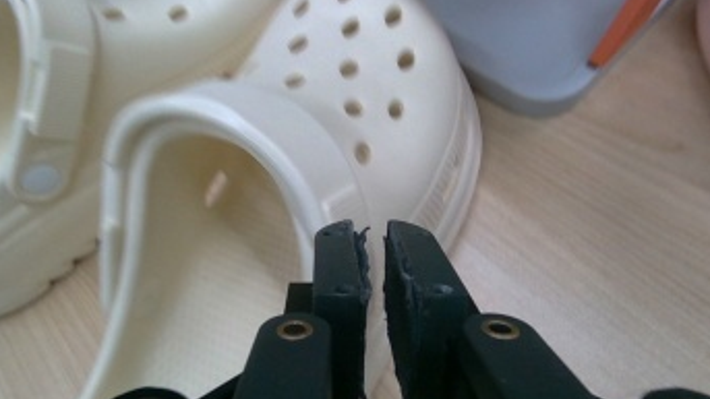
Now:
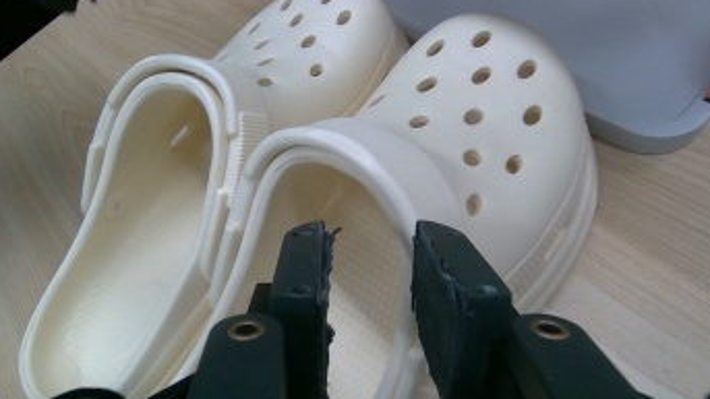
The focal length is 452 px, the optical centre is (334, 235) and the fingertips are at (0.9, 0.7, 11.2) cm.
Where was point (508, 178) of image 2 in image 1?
[392, 124]
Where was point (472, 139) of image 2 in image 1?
[351, 89]
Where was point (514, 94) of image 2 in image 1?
[385, 41]
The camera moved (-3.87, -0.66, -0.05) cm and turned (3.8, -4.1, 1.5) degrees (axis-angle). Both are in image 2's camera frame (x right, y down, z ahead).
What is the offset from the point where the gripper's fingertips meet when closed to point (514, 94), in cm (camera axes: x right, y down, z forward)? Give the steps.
Match in image 1: (385, 41)
Lens distortion: small
Without the rotation = (385, 41) rotated by (-3.8, 4.1, -1.5) degrees = (412, 72)
Shift in x = 412 - 514 = -102 px
Pixels from centre = 412 - 334 = 78 px
Depth = (focal length * move right - pixels from centre * move ahead) / shift = (452 * (-3.87) - 78 * (-0.05)) / (-102) = (-1749.24 - (-3.9)) / (-102) = -1745.34 / (-102) = 17.1 cm
Right of the camera = (x - centre x) * depth / focal length = (514 - 334) * 17.1 / 452 = 6.8 cm
Down from the camera = (y - centre y) * depth / focal length = (94 - 235) * 17.1 / 452 = -5.3 cm
From the fingertips = (right, down, depth) - fingertips = (6.8, -5.3, 17.1) - (0.9, 0.7, 11.2) = (5.9, -6.0, 5.9) cm
Between the fingers? no
